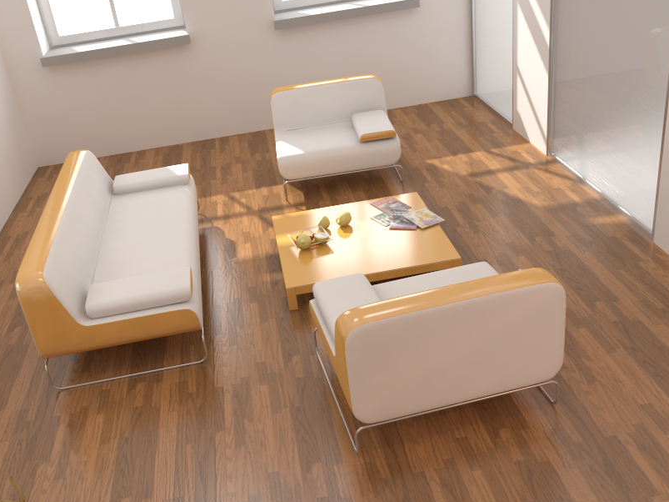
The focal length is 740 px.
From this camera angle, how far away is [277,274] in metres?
4.56

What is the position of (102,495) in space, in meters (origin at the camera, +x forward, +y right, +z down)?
(3.03, -0.97, 1.02)

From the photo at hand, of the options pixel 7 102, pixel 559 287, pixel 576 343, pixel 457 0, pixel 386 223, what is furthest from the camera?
pixel 457 0

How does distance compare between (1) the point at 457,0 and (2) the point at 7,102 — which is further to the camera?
(1) the point at 457,0

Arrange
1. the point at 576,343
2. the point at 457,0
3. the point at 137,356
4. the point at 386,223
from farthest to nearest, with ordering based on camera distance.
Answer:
the point at 457,0, the point at 386,223, the point at 137,356, the point at 576,343

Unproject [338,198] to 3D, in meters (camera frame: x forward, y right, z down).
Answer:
(5.49, 0.03, -0.39)

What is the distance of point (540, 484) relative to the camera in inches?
112

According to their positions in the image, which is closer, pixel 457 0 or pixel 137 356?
pixel 137 356

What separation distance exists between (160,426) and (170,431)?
7 centimetres

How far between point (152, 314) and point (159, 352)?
0.39 metres

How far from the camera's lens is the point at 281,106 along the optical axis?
587cm

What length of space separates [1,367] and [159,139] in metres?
3.54

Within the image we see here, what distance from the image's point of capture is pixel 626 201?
4679 mm

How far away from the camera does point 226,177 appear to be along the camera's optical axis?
6169 millimetres

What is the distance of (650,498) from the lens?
274 cm

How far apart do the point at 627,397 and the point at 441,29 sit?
15.3 feet

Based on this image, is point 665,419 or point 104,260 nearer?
point 665,419

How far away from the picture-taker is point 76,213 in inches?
168

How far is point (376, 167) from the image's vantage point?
217 inches

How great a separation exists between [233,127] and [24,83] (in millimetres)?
1934

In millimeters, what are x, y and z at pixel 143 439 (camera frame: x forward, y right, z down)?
(3317, -871, 857)

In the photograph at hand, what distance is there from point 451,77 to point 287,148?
2.42 meters

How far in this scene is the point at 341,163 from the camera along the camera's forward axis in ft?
17.9
